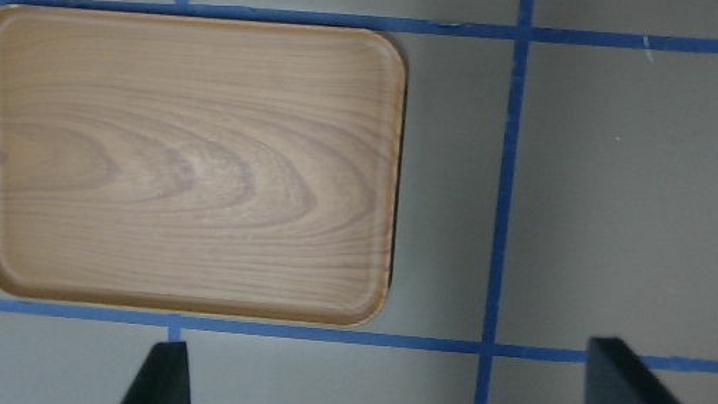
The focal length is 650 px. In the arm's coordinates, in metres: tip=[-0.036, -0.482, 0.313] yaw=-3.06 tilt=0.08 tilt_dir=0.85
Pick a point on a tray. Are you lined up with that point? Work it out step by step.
Tray: pixel (177, 162)
Where the gripper would land: (374, 132)
Gap right in the image ≈ -0.145 m
Gap up in the image ≈ -0.023 m
Image right, in the arm's axes = (cos(yaw), sin(yaw)) = (cos(-3.06), sin(-3.06)) = (-0.997, -0.082)
Image up, in the arm's axes = (-sin(yaw), cos(yaw)) = (0.082, -0.997)
Move = gap right * image right + gap up * image up = -0.145 * (-0.997, -0.082) + (-0.023) * (0.082, -0.997) = (0.143, 0.035) m
Goal = tip + move = (-0.036, -0.482) + (0.143, 0.035) = (0.107, -0.447) m
Distance to move = sqrt(0.143^2 + 0.035^2) = 0.147 m
Lined up (within 0.02 m)? 0.147 >= 0.02, so no
